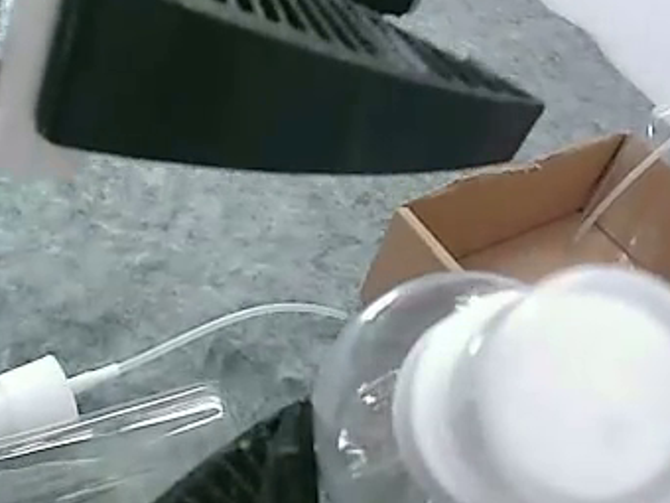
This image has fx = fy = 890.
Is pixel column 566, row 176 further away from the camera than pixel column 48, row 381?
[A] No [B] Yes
[B] Yes
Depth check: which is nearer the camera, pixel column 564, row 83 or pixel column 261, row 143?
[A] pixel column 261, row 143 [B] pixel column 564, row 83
[A] pixel column 261, row 143
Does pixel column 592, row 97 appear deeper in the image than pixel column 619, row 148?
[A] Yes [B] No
[A] Yes
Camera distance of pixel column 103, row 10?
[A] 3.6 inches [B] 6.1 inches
[A] 3.6 inches
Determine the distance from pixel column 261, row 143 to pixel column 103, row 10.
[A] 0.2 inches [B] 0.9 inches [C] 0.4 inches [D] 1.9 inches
[B] 0.9 inches
